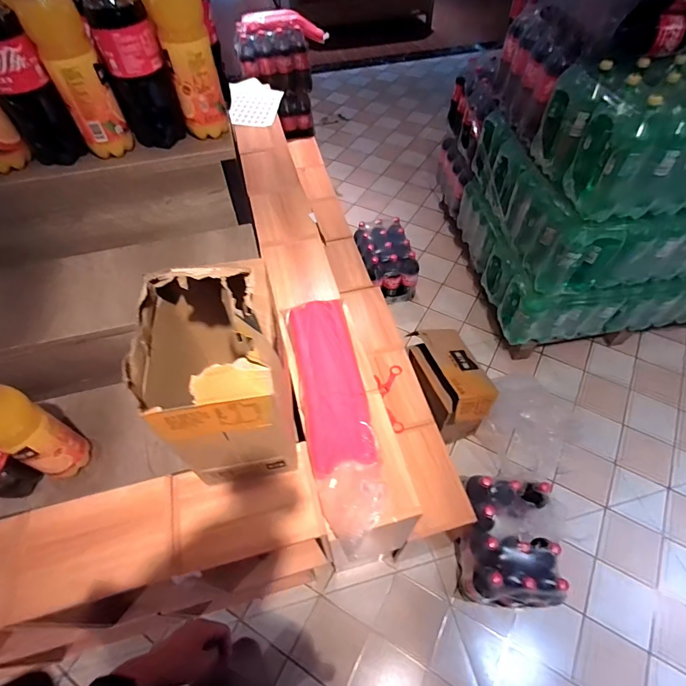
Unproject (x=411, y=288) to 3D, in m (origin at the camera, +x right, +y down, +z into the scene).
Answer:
(0.347, -0.277, 2.032)

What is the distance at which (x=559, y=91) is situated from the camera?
1.236 metres

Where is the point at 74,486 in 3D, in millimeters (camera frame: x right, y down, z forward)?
(-585, 313, 876)

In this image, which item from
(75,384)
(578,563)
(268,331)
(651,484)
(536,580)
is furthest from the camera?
(651,484)

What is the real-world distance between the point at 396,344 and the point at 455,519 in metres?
0.600

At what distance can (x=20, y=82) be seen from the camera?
72.6 cm

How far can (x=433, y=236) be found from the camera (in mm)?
2362

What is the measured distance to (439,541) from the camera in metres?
1.403

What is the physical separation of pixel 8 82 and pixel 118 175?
8.48 inches

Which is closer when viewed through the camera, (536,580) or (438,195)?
(536,580)

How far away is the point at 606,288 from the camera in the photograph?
151.8 cm

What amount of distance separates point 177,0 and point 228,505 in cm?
96.6

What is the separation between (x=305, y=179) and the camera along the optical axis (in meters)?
2.036

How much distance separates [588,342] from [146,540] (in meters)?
1.965

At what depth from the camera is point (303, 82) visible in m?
2.108

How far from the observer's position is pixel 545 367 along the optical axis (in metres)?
1.827

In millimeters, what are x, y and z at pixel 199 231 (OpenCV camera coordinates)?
(-361, -282, 1015)

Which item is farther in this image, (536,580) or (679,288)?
(679,288)

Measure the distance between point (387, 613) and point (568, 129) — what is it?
1.628m

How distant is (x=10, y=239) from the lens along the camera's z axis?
0.920 metres

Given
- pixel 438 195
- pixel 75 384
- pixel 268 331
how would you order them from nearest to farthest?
pixel 268 331
pixel 75 384
pixel 438 195

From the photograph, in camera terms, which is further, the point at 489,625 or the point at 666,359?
the point at 666,359

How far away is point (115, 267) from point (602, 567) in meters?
1.758
